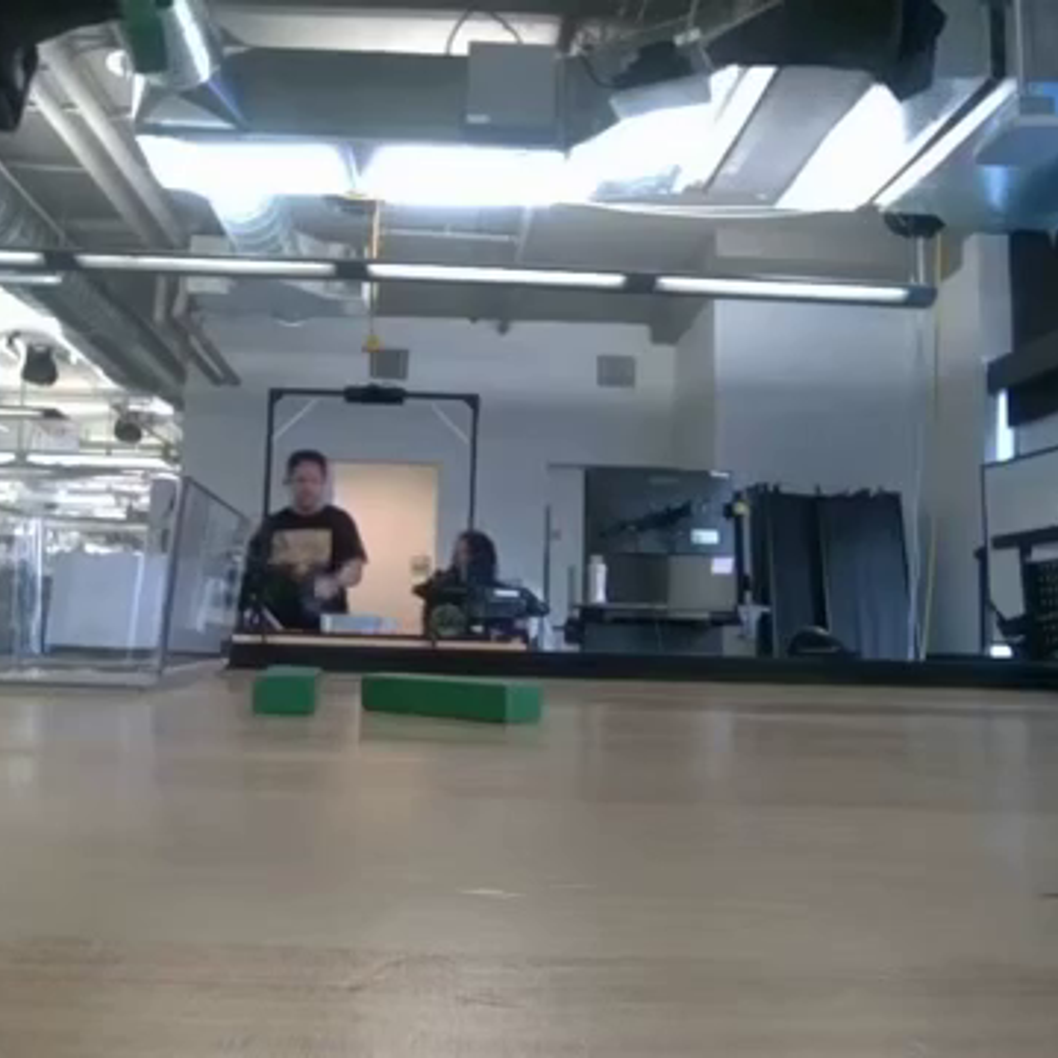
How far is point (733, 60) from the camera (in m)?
0.417
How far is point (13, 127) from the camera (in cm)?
46.5
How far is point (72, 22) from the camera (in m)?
0.420
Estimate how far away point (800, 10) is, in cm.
41.5
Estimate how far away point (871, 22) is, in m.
0.404
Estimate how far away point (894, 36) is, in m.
0.435
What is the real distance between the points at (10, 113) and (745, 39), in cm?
33.9
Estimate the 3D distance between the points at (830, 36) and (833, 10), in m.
0.015
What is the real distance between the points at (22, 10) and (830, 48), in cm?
34.5
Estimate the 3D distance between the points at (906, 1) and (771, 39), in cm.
6.6
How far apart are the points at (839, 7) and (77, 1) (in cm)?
32.6
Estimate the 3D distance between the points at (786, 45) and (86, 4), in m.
0.301
